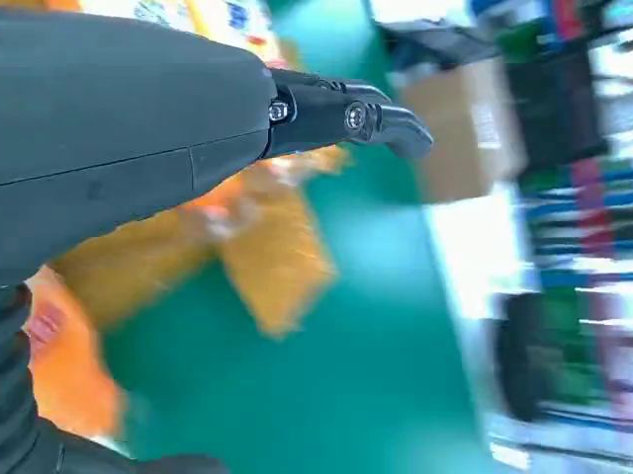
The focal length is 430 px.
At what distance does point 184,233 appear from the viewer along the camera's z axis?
0.378 metres

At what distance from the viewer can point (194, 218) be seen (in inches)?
15.12

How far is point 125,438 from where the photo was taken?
332 mm

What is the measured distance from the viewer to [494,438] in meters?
1.056

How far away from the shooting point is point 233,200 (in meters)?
0.414

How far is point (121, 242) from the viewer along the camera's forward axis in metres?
0.338
